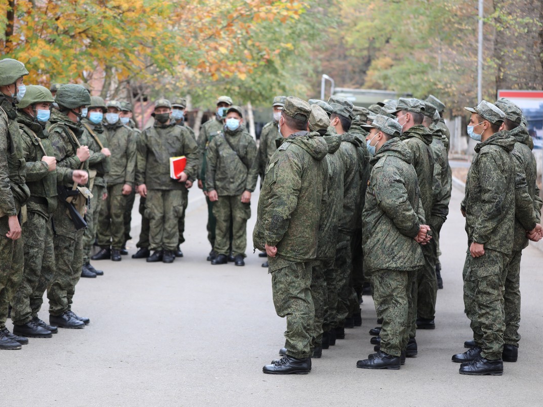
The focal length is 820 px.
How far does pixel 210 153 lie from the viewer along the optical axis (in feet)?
39.5

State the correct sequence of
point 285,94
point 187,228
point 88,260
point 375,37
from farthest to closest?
1. point 375,37
2. point 285,94
3. point 187,228
4. point 88,260

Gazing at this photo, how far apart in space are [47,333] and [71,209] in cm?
113

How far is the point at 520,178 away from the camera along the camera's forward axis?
6466 millimetres

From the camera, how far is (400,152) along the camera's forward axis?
6.36 m

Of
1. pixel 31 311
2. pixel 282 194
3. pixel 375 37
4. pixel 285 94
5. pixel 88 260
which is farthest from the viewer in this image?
pixel 375 37

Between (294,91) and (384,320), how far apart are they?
1011 inches

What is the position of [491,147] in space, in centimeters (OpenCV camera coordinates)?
(170, -43, 637)

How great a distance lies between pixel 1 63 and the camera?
21.7 ft

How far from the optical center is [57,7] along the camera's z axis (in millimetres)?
12039

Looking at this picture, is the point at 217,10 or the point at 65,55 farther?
the point at 217,10

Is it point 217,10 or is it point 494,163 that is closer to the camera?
point 494,163

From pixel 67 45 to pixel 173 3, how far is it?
2373mm

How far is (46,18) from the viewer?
12.0 metres

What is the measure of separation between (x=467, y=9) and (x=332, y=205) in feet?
81.3

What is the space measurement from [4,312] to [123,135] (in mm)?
5683

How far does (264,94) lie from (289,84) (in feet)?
5.96

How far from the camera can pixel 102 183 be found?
10619 millimetres

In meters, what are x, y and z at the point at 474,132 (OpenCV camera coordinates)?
(1.64, -0.58, 6.68)

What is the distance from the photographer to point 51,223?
7.29 metres

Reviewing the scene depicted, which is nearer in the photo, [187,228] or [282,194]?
[282,194]

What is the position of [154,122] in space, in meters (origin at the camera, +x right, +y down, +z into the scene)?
(-1.71, -1.18, 11.98)

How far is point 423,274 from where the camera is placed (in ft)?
24.7
